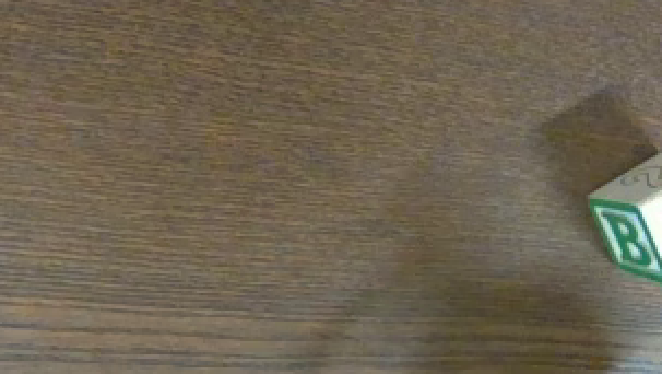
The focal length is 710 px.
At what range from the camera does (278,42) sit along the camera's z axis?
230 mm

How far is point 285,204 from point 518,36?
94 mm

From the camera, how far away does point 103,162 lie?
0.220 meters

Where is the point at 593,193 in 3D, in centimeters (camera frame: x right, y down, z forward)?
(8.7, 0.3, 25.3)

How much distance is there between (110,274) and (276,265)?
0.179 feet

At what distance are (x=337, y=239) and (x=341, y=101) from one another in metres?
0.045

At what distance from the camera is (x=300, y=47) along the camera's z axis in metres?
0.231

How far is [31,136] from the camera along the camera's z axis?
215mm

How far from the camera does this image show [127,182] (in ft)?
0.729

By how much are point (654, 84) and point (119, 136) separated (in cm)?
17.9

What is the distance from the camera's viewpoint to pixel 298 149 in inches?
9.17

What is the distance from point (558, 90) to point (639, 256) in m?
0.060

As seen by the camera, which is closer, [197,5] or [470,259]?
[197,5]

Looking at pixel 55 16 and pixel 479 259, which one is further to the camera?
pixel 479 259

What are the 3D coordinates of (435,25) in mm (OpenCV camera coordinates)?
(33, -51, 240)

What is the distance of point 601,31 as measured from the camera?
251 mm

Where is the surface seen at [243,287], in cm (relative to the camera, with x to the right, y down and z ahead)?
(-2.9, 3.3, 23.2)

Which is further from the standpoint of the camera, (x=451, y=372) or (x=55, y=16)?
(x=451, y=372)

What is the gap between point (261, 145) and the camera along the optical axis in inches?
9.07

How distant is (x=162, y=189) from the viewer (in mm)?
225

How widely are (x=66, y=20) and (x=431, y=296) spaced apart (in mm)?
148
